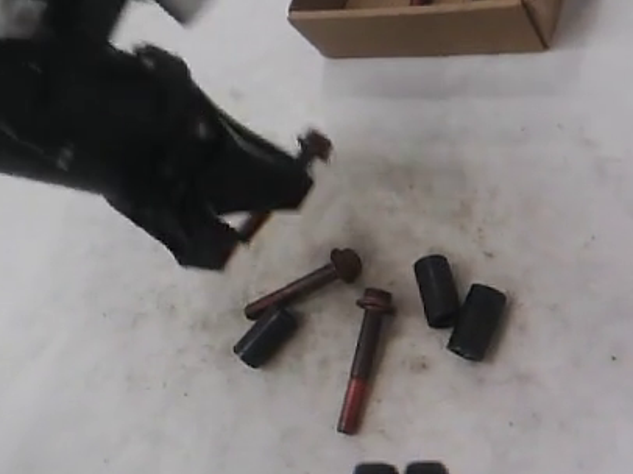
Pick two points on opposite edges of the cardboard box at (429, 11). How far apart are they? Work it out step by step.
True span ≈ 15.6 cm
Edges: (290, 11), (558, 11)
Apparent span = 558 − 290 = 268 px
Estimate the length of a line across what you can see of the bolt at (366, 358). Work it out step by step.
True span ≈ 7.2 cm
Edges: (355, 432), (378, 289)
Apparent span = √((378 − 355)² + (432 − 289)²) = 145 px
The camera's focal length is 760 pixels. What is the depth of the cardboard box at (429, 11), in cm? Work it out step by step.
Distance = focal length × true span / apparent span = 760 × 15.6 / 268 = 44.2 cm
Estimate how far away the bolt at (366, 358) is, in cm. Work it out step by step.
Distance = focal length × true span / apparent span = 760 × 7.2 / 145 = 37.7 cm
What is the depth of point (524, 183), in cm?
38.7
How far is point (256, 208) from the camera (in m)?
0.358
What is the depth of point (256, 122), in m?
0.491
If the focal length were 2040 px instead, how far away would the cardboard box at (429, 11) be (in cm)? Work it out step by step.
Distance = focal length × true span / apparent span = 2040 × 15.6 / 268 = 118.7 cm
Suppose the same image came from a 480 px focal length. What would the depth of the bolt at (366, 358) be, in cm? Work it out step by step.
Distance = focal length × true span / apparent span = 480 × 7.2 / 145 = 23.8 cm
